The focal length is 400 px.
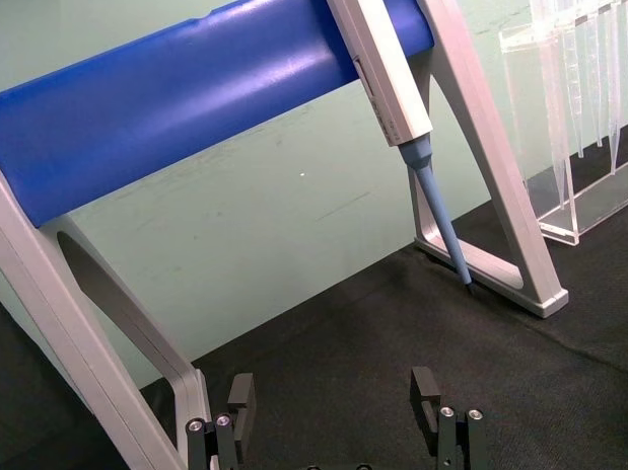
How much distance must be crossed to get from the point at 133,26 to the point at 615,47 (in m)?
0.576

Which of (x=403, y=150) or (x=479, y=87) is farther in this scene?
(x=479, y=87)

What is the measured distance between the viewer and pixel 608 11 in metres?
0.319

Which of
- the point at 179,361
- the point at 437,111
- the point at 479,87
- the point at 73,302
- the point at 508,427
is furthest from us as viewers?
the point at 437,111

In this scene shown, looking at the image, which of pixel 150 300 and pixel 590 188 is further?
pixel 150 300

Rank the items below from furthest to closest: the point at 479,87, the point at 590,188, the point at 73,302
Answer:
the point at 590,188, the point at 479,87, the point at 73,302

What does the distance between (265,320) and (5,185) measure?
1.966ft

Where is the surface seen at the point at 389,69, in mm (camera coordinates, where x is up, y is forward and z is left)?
(92, 218, -42)

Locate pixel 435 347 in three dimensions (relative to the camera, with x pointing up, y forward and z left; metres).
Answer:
(-0.087, 0.309, -0.094)

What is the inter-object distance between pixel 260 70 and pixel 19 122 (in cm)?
13.0

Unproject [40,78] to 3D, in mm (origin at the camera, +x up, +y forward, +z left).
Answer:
(84, 211, 147)

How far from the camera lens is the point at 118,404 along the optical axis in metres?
0.219

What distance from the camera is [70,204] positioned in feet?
0.708

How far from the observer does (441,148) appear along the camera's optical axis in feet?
2.533

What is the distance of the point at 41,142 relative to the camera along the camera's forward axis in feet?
0.688

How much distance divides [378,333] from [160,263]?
17.63 inches

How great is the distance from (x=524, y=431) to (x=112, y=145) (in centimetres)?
28.3

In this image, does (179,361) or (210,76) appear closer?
(210,76)

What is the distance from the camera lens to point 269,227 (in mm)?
711

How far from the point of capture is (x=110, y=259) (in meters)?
0.636

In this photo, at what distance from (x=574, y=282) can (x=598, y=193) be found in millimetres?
123

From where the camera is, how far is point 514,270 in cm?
32.7

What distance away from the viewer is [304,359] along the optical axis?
0.356m
